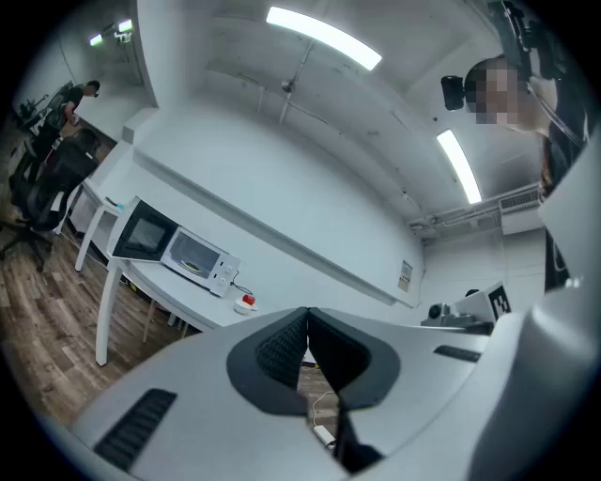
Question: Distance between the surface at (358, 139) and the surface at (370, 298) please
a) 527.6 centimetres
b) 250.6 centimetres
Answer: b

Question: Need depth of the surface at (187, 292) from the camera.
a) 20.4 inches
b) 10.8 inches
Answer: a

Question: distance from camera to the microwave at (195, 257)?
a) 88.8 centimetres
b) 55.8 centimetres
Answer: a

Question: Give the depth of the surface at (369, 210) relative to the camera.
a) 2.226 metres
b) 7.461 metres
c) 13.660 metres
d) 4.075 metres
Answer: a

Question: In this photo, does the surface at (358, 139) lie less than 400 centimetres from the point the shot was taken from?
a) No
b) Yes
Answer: b

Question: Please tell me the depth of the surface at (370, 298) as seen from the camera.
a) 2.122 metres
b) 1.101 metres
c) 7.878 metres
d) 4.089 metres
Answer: a

